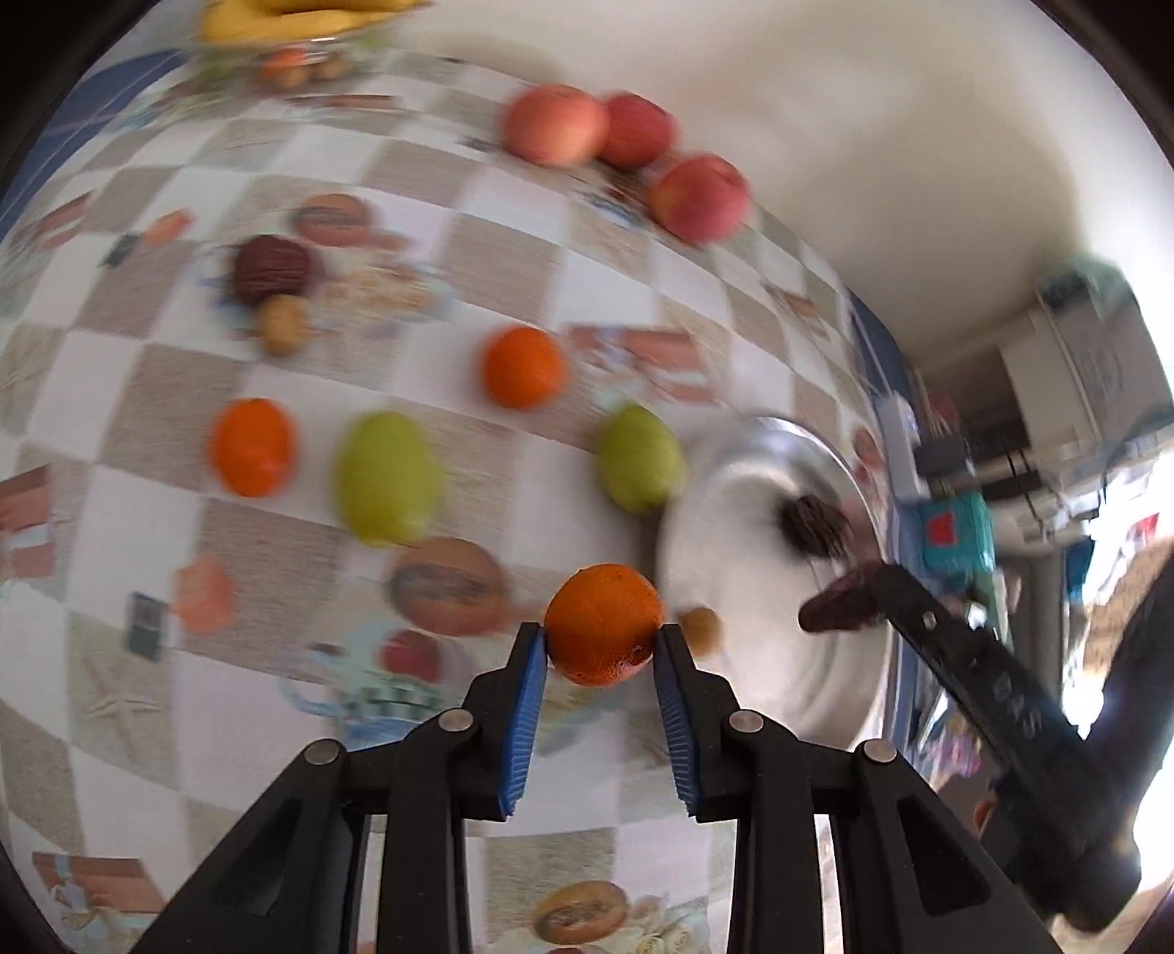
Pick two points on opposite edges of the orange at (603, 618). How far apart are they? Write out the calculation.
Real span ≈ 3.5 cm
Endpoints: (581, 685), (621, 565)
Apparent span = √((621 − 581)² + (685 − 565)²) = 126 px
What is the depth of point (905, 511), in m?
0.409
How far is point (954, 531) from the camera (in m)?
0.388
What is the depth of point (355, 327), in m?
0.171
